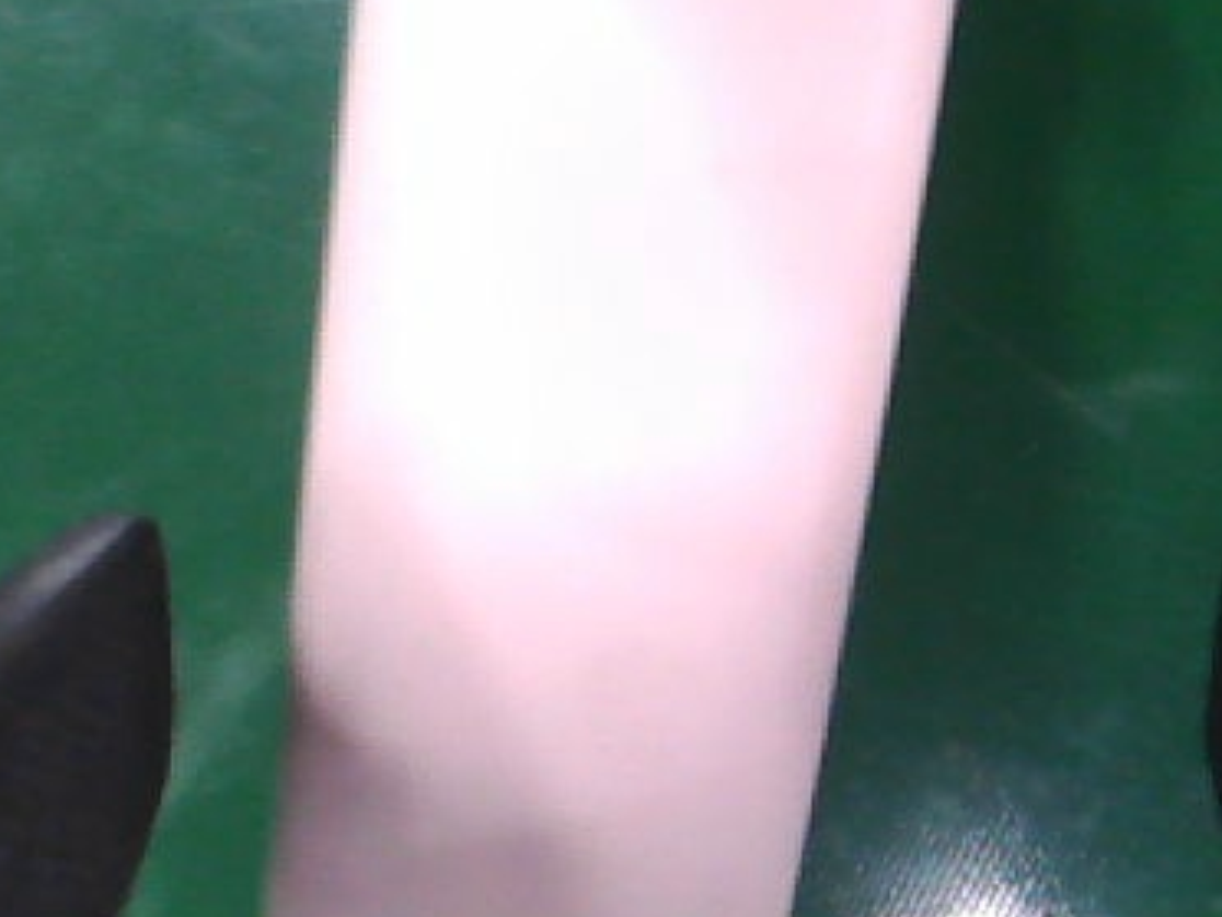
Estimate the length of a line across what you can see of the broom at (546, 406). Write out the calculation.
Actual span ~ 3.9 cm
Edge pixels: (314, 380), (879, 444)
Apparent span = sqrt((879 - 314)**2 + (444 - 380)**2) = 569 px
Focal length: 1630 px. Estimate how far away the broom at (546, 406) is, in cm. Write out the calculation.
Distance from the camera = focal length * actual span / apparent span = 1630 * 3.9 / 569 = 11.2 cm
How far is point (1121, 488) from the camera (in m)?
0.166
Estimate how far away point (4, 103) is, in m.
0.164
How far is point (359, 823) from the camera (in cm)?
11.3
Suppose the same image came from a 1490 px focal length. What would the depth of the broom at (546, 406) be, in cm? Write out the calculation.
Distance from the camera = focal length * actual span / apparent span = 1490 * 3.9 / 569 = 10.2 cm
